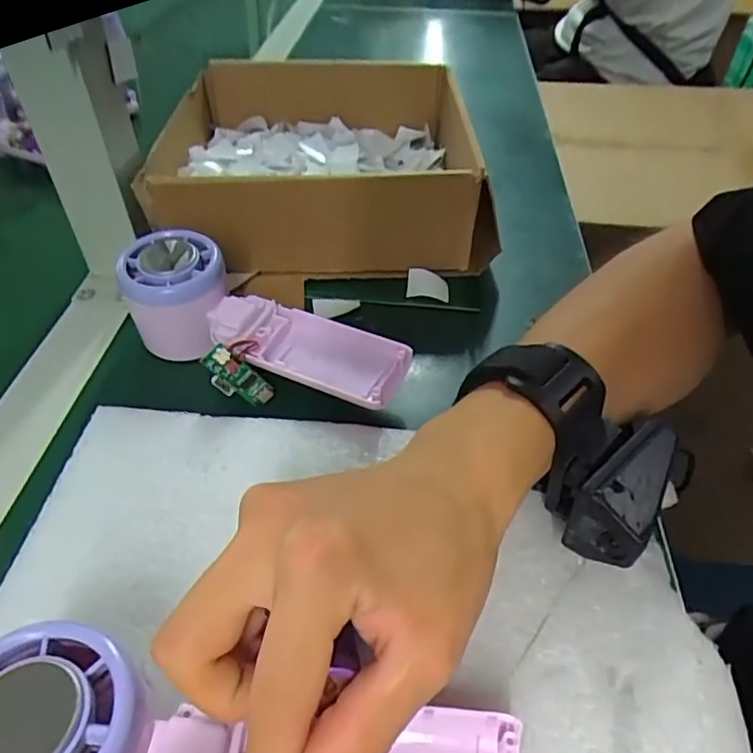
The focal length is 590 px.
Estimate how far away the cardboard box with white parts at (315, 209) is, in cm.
45.3
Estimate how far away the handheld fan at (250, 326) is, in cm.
32.3
